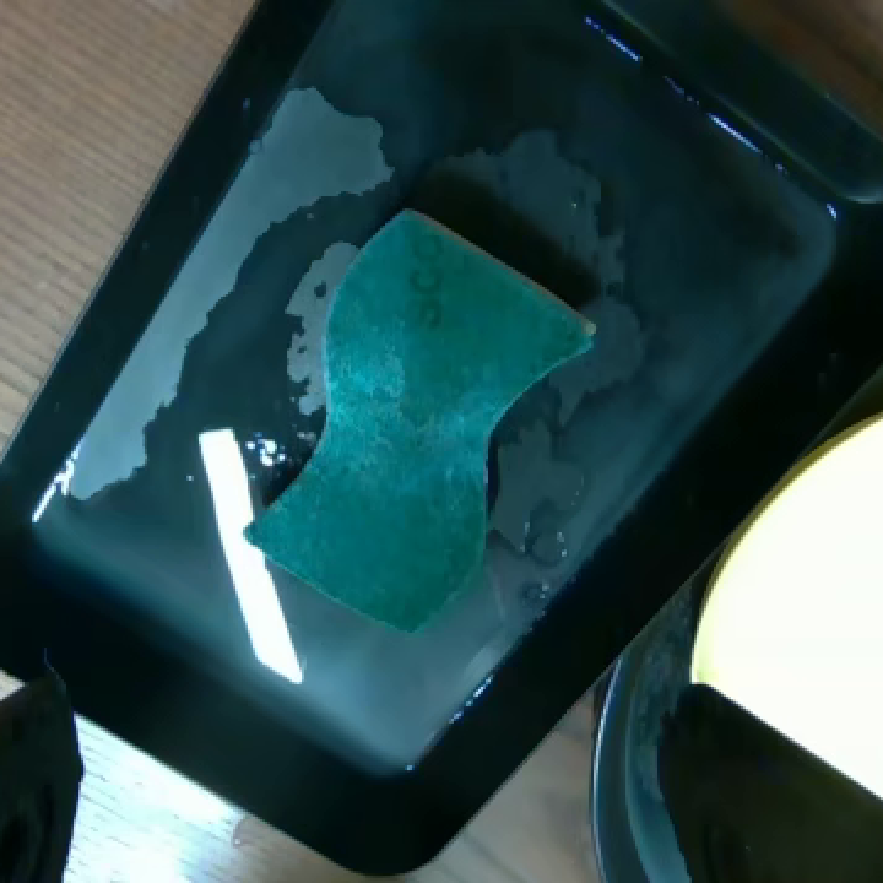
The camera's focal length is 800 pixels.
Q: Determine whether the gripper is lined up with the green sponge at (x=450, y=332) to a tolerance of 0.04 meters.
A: Yep.
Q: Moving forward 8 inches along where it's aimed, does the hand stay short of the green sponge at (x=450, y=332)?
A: Nope.
